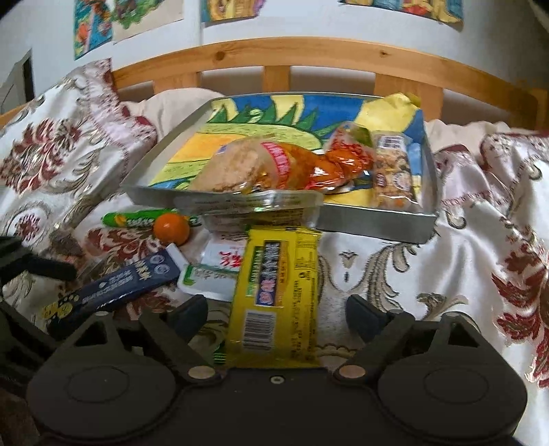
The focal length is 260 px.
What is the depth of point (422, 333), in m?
0.075
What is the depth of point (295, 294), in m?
0.148
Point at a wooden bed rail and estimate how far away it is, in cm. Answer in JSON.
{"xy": [403, 70], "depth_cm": 30.3}
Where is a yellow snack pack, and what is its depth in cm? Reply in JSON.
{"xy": [273, 316], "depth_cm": 13.8}
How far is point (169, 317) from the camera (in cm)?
10.1
